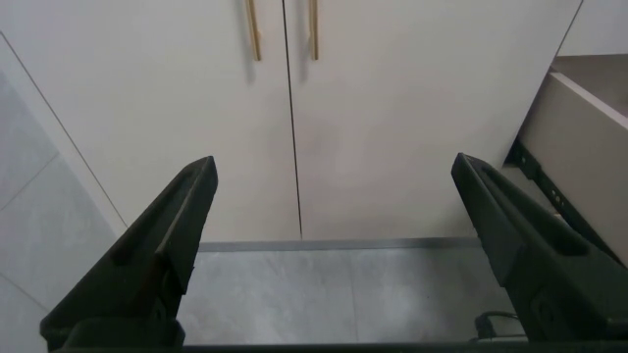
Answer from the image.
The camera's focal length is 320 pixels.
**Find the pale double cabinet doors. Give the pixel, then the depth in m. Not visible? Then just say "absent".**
x=393, y=117, 0.512 metres

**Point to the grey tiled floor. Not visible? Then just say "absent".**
x=324, y=293

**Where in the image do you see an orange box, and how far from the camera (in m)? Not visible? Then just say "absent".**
absent

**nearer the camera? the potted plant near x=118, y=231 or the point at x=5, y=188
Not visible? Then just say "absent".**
absent

